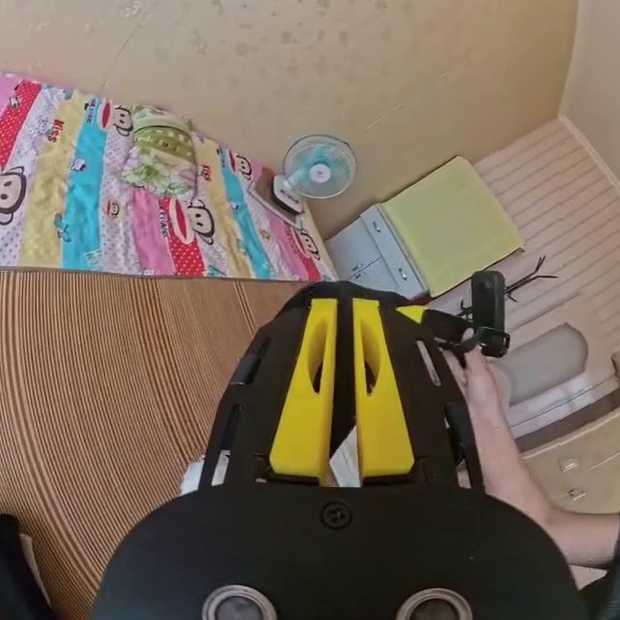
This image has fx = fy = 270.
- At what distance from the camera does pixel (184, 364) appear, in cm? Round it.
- About 73 centimeters.
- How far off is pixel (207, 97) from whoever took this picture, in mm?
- About 1074 millimeters.
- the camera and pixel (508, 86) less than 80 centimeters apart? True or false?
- False.
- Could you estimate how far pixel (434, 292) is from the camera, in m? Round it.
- About 2.46 meters.
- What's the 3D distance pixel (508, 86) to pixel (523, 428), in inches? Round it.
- About 140 inches.
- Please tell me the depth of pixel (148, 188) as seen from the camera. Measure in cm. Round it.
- About 89 centimeters.
